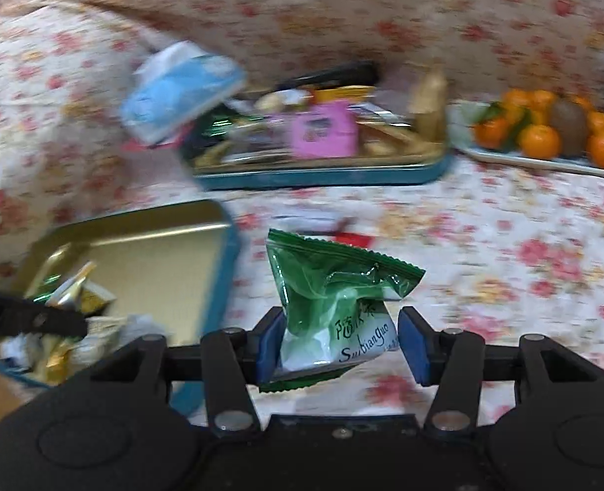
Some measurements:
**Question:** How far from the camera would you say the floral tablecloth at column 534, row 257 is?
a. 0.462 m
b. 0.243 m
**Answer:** b

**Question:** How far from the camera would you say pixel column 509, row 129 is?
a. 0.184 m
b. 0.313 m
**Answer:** b

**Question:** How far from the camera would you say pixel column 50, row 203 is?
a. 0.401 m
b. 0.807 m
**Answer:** a

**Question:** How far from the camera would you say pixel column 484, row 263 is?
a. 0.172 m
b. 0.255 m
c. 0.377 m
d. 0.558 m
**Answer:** b

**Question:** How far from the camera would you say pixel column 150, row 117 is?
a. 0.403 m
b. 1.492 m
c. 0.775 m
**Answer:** a

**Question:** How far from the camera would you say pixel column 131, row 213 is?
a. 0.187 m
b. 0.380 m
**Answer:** b

